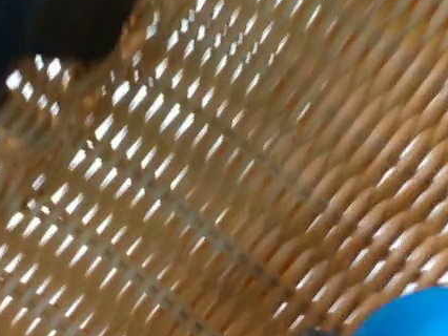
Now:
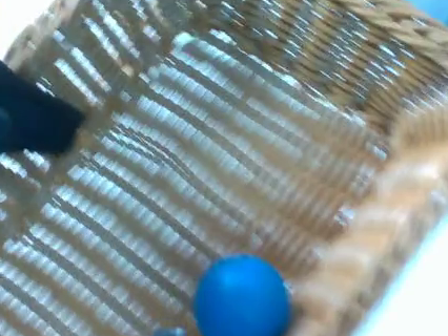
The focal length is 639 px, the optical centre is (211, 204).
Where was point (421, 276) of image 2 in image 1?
out of view
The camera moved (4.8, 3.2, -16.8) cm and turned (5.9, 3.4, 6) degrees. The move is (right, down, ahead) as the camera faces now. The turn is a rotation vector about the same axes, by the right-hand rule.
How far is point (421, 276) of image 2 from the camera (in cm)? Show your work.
In image 1: out of view, so can't triangulate
Depth ≈ 44.7 cm
